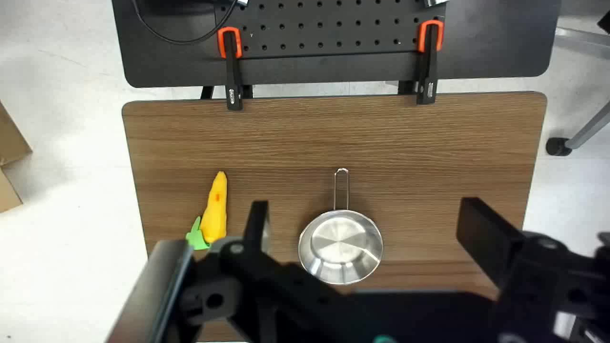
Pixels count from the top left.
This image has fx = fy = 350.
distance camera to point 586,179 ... 50.6 in
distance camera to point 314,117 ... 20.1 in
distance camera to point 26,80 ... 47.3 in
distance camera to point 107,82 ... 46.9 in
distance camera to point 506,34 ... 18.6 in
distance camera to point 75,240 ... 56.1 in
